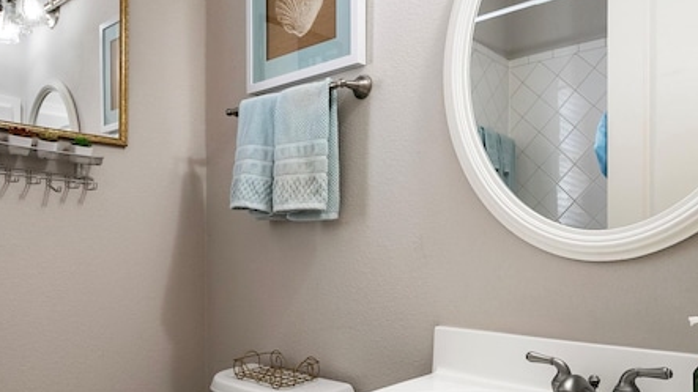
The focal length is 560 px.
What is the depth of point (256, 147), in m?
1.44
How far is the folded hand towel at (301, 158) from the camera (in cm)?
137.1
